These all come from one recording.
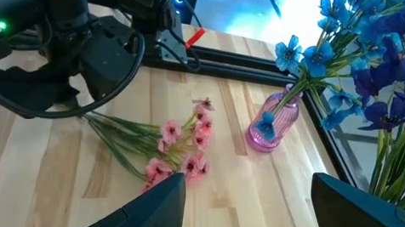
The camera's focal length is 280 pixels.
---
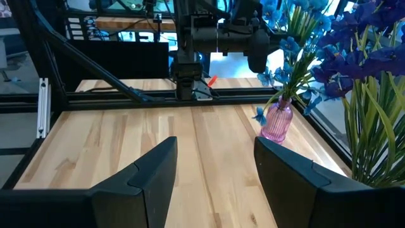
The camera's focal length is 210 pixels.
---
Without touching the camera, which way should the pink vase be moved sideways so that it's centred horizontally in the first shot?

left

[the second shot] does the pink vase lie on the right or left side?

right

